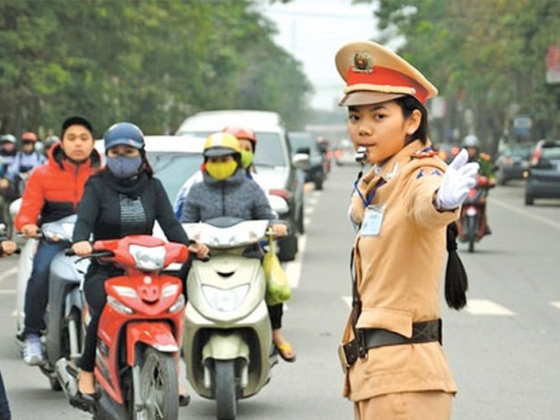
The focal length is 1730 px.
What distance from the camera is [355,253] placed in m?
5.44

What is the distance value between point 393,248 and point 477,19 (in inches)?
2516

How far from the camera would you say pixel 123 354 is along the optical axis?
8.58 meters

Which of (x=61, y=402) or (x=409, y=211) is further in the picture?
(x=61, y=402)

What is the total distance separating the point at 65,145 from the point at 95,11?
84.4 ft

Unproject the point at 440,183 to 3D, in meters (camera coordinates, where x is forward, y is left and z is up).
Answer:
(4.98, -0.46, 0.08)

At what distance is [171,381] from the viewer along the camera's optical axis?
8.15 metres

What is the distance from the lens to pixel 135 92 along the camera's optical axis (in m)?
53.3

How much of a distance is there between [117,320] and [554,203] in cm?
3750

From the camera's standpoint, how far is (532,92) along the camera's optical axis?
67.0 m

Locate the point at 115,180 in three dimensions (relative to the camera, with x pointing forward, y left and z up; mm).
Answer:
(9006, 857, 152)

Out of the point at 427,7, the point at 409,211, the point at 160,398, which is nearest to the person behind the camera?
the point at 409,211

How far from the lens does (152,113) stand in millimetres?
56679

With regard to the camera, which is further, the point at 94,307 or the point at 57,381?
the point at 57,381

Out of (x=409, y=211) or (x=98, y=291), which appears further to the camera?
(x=98, y=291)

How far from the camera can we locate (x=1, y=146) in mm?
27304

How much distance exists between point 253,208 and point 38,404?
5.83ft

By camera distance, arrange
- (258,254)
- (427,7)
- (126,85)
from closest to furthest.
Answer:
1. (258,254)
2. (126,85)
3. (427,7)

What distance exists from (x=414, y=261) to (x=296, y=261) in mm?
17114

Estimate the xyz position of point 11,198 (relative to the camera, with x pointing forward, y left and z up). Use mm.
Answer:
(25430, 3937, 170)

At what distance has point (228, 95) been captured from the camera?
77058mm

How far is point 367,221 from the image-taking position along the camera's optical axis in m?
5.33

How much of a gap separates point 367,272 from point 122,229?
381 cm
